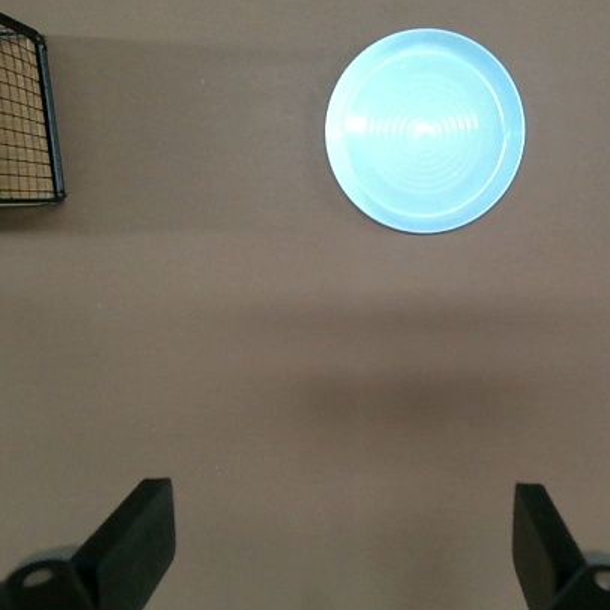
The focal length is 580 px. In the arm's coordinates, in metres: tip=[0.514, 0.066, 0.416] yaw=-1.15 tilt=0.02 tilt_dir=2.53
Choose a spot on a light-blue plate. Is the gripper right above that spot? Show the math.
Light-blue plate: at (424, 111)
Going straight down, the gripper lands at: (380, 293)
Error right in the picture ≈ 0.043 m
Error up in the picture ≈ 0.175 m
Picture right, in the arm's axes = (cos(yaw), sin(yaw)) = (cos(-1.15), sin(-1.15)) = (0.408, -0.913)
Picture up, in the arm's axes = (-sin(yaw), cos(yaw)) = (0.913, 0.408)
Move = error right · picture right + error up · picture up = 0.043 · (0.408, -0.913) + 0.175 · (0.913, 0.408) = (0.177, 0.032) m
Target = tip + move = (0.514, 0.066) + (0.177, 0.032) = (0.691, 0.098) m
Distance to move = √(0.177² + 0.032²) = 0.180 m
Lined up (within 0.02 m)? 0.180 ≥ 0.02, so no
